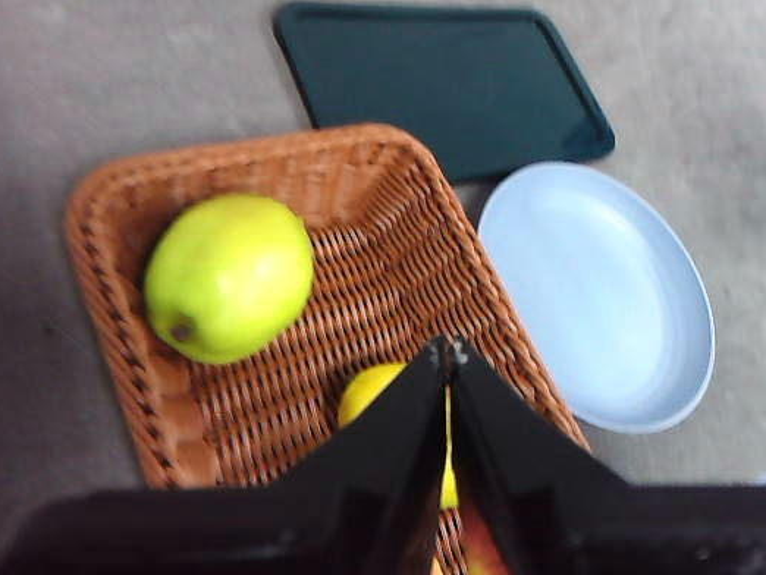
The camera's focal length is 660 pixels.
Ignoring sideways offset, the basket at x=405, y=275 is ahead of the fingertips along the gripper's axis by 253 mm.
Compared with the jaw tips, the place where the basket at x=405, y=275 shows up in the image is higher.
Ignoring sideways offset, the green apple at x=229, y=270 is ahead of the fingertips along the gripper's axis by 148 mm.
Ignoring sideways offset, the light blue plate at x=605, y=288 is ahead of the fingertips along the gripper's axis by 340 mm.
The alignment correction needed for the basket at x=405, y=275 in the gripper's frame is 26 mm left and 99 mm down.
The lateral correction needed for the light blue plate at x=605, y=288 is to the right.
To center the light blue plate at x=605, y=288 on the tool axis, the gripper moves 118 mm right and 150 mm down.
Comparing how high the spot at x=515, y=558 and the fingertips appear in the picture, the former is lower.
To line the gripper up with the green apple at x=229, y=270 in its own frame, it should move 94 mm left and 48 mm down.
